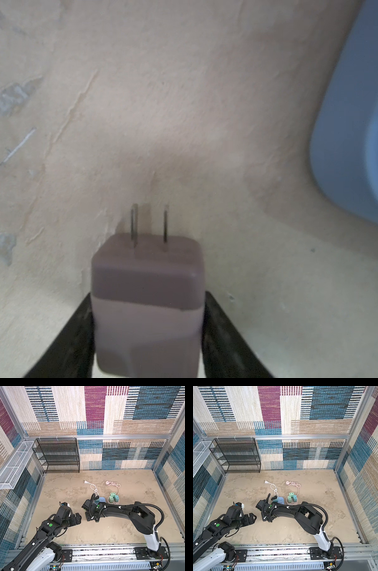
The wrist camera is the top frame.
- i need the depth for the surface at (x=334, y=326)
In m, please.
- 0.103 meters
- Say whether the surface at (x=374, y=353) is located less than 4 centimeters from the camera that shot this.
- no
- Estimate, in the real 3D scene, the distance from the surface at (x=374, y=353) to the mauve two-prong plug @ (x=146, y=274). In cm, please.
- 10.2 centimeters
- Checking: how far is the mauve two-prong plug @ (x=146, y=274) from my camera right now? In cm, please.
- 7.0 centimeters
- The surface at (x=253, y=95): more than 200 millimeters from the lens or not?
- no
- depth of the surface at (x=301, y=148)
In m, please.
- 0.092 meters
